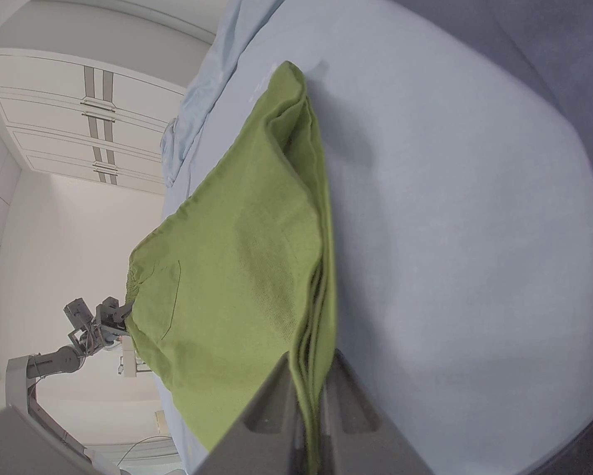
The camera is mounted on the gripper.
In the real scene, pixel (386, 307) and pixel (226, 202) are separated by 17.3 centimetres, point to point.
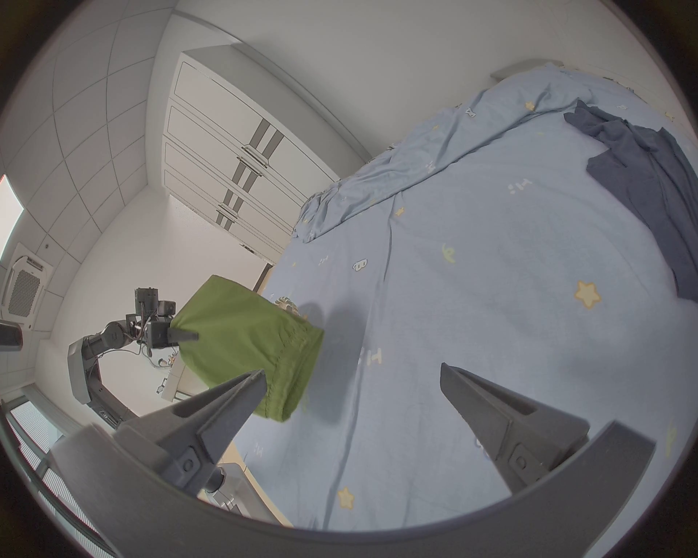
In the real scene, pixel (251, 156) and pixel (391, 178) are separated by 115.4 centimetres, point to point.
